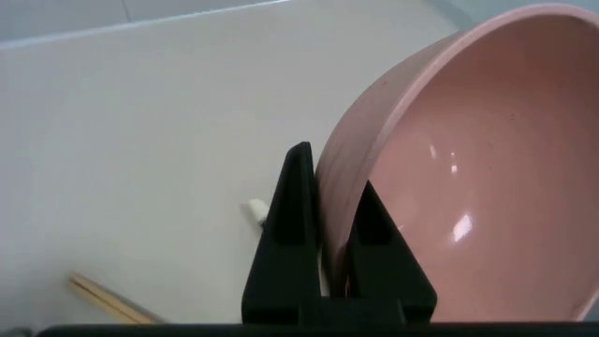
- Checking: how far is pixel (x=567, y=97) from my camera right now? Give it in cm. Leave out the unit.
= 12.3
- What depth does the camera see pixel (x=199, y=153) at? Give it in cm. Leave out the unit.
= 41.5
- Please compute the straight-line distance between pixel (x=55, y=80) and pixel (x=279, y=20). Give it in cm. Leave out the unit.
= 40.0
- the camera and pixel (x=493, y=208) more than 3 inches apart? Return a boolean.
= true
